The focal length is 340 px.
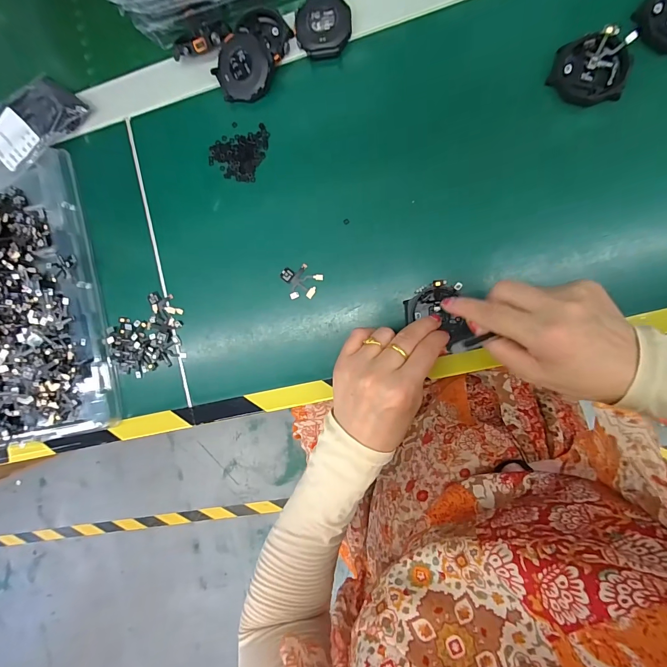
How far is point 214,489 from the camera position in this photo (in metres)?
1.125

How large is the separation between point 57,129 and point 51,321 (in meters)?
0.182

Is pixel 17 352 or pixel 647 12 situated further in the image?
pixel 17 352

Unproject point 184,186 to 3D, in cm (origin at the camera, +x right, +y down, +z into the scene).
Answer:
(-13.9, -13.8, 32.0)

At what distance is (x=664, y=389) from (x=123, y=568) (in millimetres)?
1544

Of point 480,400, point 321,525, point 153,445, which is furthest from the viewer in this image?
point 153,445

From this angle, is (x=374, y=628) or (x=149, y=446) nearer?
(x=374, y=628)

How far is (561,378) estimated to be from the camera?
0.225 m

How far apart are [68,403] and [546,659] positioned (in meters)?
0.405

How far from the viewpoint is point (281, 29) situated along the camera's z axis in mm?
297

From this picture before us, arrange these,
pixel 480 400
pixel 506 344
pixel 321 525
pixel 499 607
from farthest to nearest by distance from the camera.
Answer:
pixel 480 400 → pixel 321 525 → pixel 506 344 → pixel 499 607

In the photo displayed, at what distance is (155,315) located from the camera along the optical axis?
12.82 inches

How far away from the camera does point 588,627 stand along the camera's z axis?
16.1 cm

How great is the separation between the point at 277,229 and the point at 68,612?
170.5 centimetres

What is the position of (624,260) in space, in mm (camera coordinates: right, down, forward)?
(226, -56, 265)

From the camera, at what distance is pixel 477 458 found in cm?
36.1

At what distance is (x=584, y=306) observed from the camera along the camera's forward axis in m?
0.214

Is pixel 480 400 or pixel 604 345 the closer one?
pixel 604 345

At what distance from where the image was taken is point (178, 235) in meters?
0.324

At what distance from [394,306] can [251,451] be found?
3.168 feet

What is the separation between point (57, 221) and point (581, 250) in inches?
18.53

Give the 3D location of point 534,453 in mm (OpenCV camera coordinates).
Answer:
(211, 126, 360)

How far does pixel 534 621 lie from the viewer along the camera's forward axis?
7.16 inches
